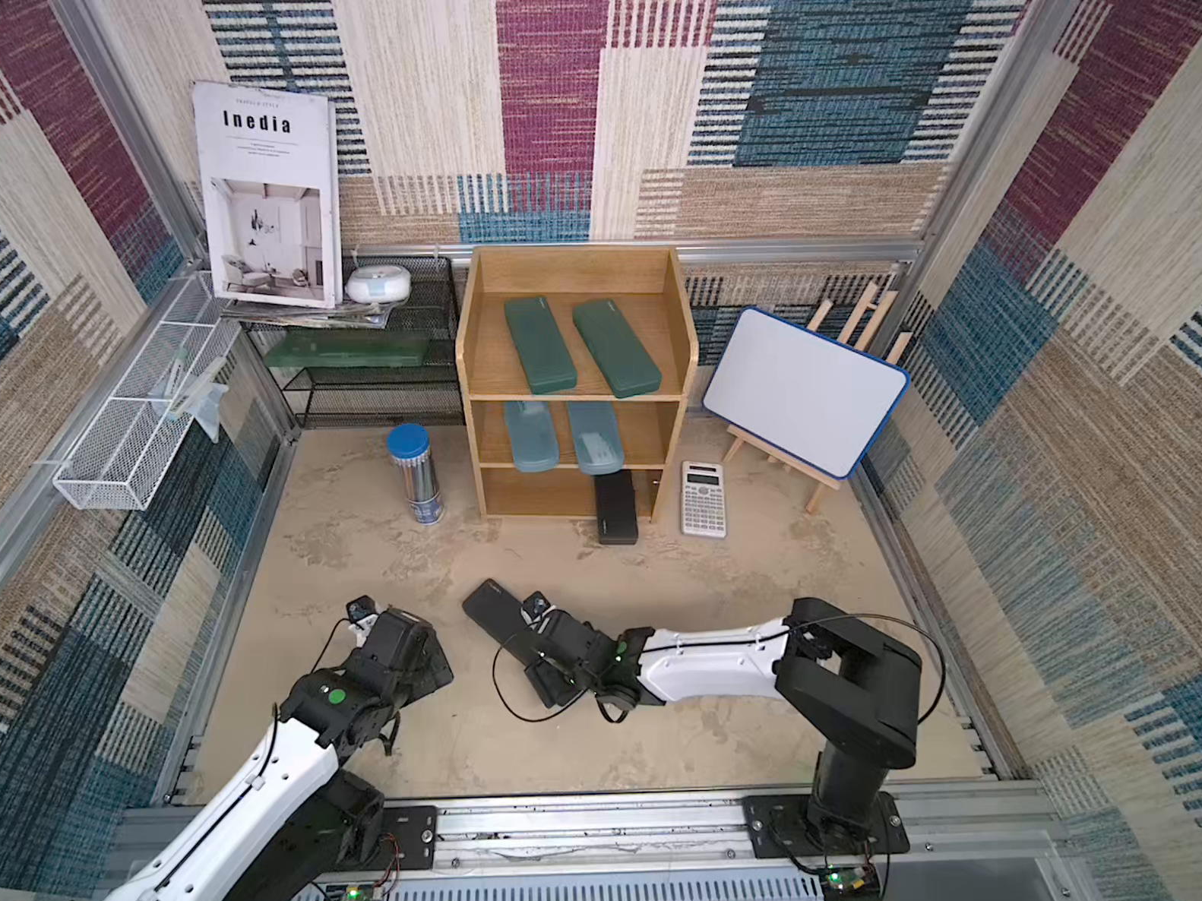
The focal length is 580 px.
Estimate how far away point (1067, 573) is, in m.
0.732
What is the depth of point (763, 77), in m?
0.780
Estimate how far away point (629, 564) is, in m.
1.012
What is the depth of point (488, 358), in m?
0.874
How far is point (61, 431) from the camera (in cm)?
68.1
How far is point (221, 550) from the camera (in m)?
1.023
